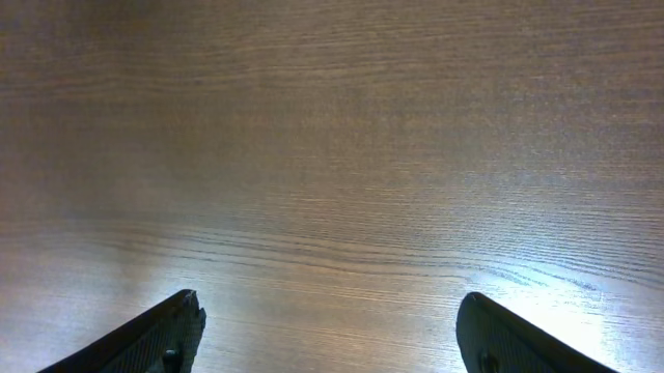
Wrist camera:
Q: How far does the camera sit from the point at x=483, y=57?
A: 0.255 m.
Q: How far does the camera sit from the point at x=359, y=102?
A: 0.282 m.
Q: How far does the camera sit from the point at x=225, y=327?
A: 0.366 m.
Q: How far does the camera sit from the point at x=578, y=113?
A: 0.249 m.
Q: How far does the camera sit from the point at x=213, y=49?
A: 0.299 m.
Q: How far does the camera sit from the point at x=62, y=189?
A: 0.372 m.
